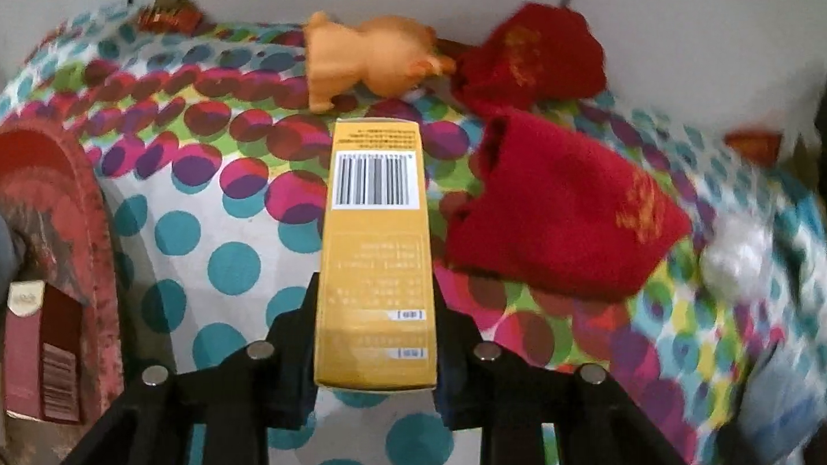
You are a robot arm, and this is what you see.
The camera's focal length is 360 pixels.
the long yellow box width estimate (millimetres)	29
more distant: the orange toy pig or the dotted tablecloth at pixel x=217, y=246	orange toy pig
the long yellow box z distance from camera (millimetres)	92
